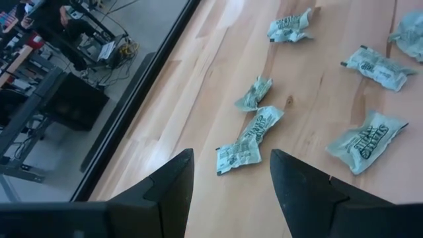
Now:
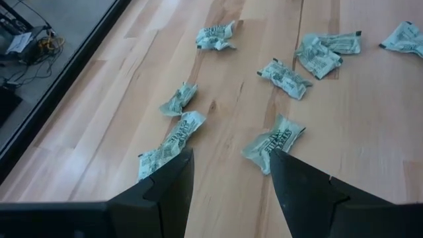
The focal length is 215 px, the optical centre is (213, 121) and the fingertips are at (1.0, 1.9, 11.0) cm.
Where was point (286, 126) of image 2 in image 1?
[381, 122]
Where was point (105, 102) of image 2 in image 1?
[182, 99]
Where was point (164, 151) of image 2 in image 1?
[241, 145]
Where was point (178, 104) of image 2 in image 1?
[253, 100]
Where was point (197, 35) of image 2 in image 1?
[269, 28]
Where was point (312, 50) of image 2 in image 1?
[415, 31]
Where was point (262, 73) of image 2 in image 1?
[347, 64]
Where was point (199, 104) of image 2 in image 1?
[275, 98]
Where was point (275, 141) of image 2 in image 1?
[367, 138]
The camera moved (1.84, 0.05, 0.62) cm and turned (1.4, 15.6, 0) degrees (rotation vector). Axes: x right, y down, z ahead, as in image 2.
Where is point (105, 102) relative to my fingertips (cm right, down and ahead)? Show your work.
Same point in image 1: (182, 99)
Lens distortion: small, but the point shifts too little to triangulate reliably
Depth ≈ 31.2 cm
Right of the camera = (x - centre x) * depth / focal length = (105 - 213) * 31.2 / 215 = -15.7 cm
Down from the camera = (y - centre y) * depth / focal length = (102 - 121) * 31.2 / 215 = -2.8 cm
Offset = (right, down, depth) - fingertips = (-15.7, -2.8, 31.2) - (1.0, 1.9, 11.0) = (-16.7, -4.7, 20.2) cm
Would the fingertips close on that exact spot? no
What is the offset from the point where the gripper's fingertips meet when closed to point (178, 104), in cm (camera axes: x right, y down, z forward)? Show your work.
Same point in image 1: (253, 100)
Lens distortion: small
Without the rotation = (253, 100) rotated by (-1.4, -15.6, 0) degrees = (194, 106)
Disparity in x = 194 - 178 = 16 px
Pixels from centre = 194 - 213 = -19 px
Depth = (focal length * move right - pixels from centre * move ahead) / disparity = (215 * 1.84 - (-19) * 0.62) / 16 = (395.6 - (-11.78)) / 16 = 407.38 / 16 = 25.5 cm
Right of the camera = (x - centre x) * depth / focal length = (178 - 213) * 25.5 / 215 = -4.2 cm
Down from the camera = (y - centre y) * depth / focal length = (104 - 121) * 25.5 / 215 = -2.0 cm
Offset = (right, down, depth) - fingertips = (-4.2, -2.0, 25.5) - (1.0, 1.9, 11.0) = (-5.2, -3.9, 14.5) cm
Would the fingertips close on that exact spot? no
